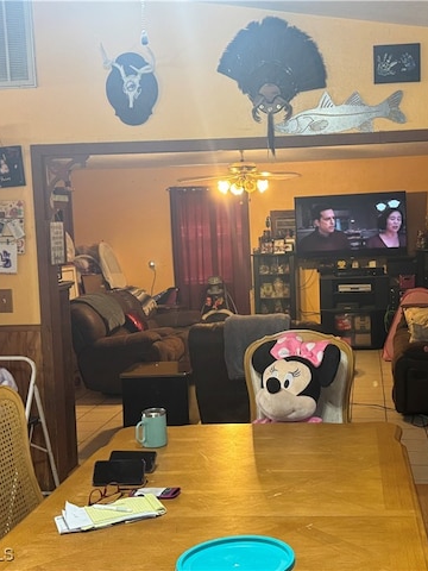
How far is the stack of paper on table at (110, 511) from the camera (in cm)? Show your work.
Edge pixels: (54, 519), (165, 507)
Actual size: about 28.4 cm
Size in the image = sqrt((165 - 54)^2 + (519 - 507)^2) = 112 px
Focal length: about 670 px
Distance from the camera = focal length * actual size / size in the image = 670 * 28.4 / 112 = 169.9 cm
